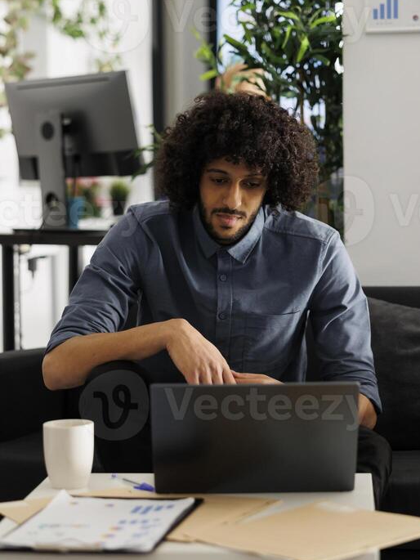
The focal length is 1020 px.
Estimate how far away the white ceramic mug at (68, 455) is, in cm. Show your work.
Endpoints: (68, 419), (68, 490)
Actual size ≈ 10.6 cm
Apparent size = 490 - 419 = 71 px
Depth = focal length · actual size / apparent size = 1020 · 10.6 / 71 = 152.3 cm
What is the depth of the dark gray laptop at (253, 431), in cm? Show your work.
Endpoints: (151, 439), (358, 438)
Actual size ≈ 29.0 cm
Apparent size = √((358 - 151)² + (439 - 438)²) = 207 px
Depth = focal length · actual size / apparent size = 1020 · 29.0 / 207 = 142.9 cm
